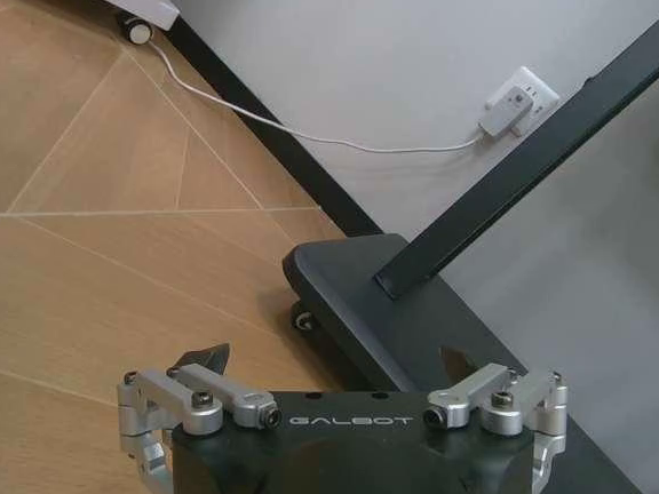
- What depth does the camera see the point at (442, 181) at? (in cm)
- Roughly 83.5 centimeters.
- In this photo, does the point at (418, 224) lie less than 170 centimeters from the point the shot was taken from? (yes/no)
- yes
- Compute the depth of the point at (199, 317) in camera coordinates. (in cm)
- Looks like 41.6 centimeters.
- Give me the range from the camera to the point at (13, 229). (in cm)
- I'd estimate 33.5 centimeters.
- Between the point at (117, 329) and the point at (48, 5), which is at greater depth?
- That would be the point at (48, 5).
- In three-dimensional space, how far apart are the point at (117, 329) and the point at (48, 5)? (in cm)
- About 64.0 centimeters apart.
